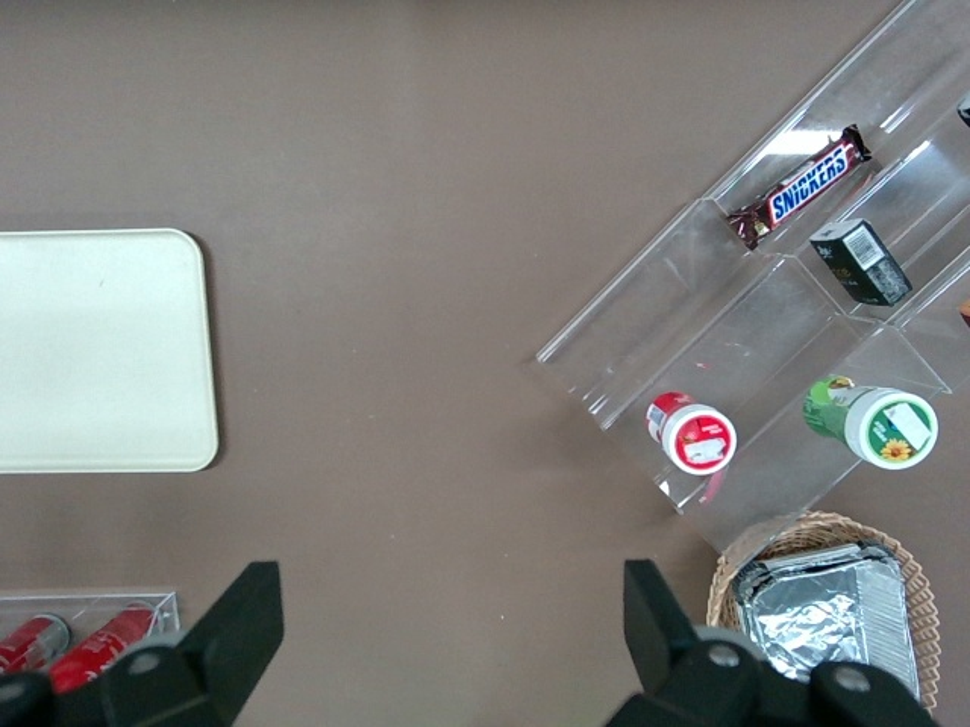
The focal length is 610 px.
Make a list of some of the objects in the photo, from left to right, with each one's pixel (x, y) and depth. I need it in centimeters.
1. clear plastic bin: [658, 303]; 60.4 cm
2. red white container: [699, 439]; 42.1 cm
3. clear plastic bin: [785, 467]; 59.0 cm
4. chocolate bar: [825, 168]; 51.7 cm
5. small black box: [852, 250]; 46.7 cm

